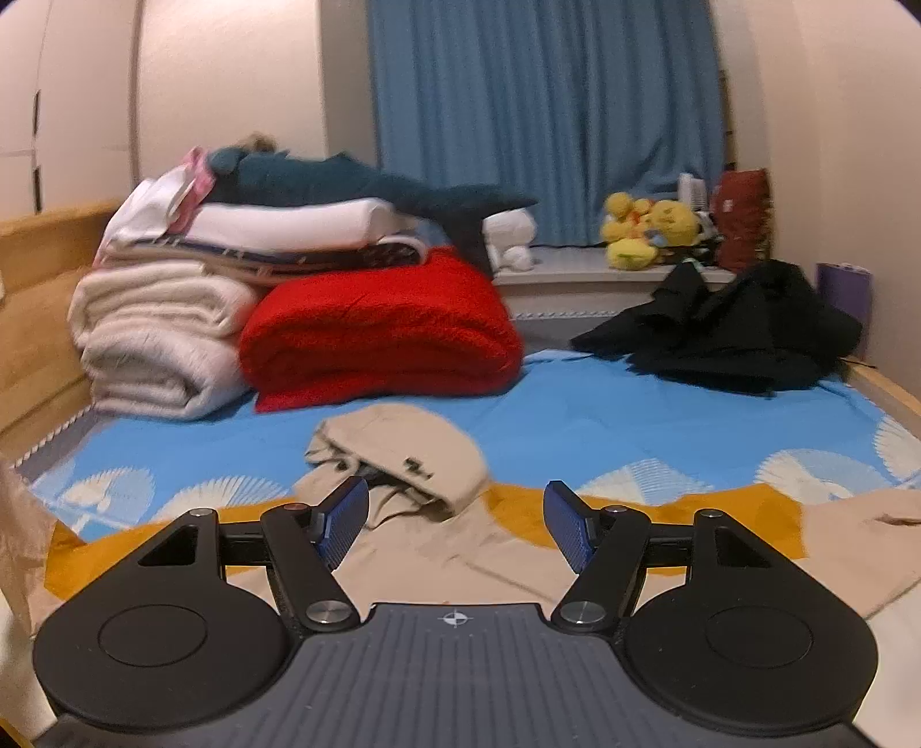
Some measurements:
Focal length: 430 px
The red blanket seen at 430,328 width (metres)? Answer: approx. 0.257 metres
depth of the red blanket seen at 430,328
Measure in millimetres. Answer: approx. 799 millimetres
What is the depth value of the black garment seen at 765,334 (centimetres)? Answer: approx. 75.1 centimetres
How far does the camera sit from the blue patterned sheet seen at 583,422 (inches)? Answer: approx. 28.8 inches
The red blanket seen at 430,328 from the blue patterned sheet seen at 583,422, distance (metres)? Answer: approx. 0.327 metres
